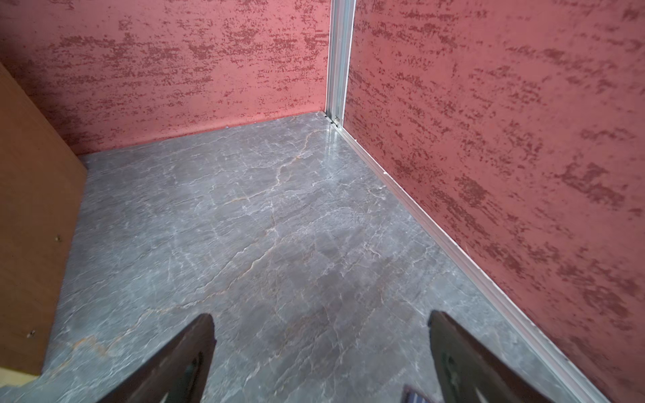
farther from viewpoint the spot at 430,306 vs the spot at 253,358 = The spot at 430,306
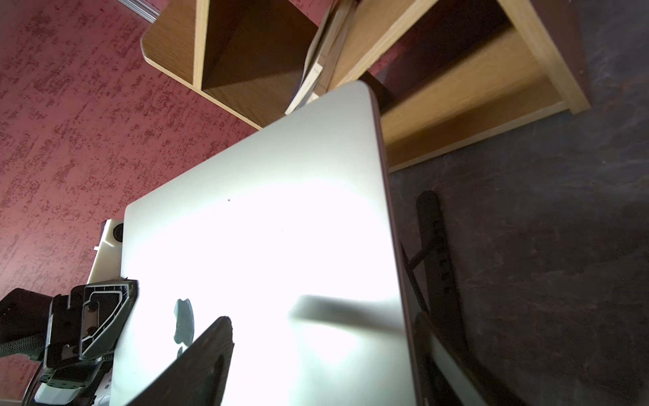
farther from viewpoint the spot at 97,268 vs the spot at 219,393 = The spot at 97,268
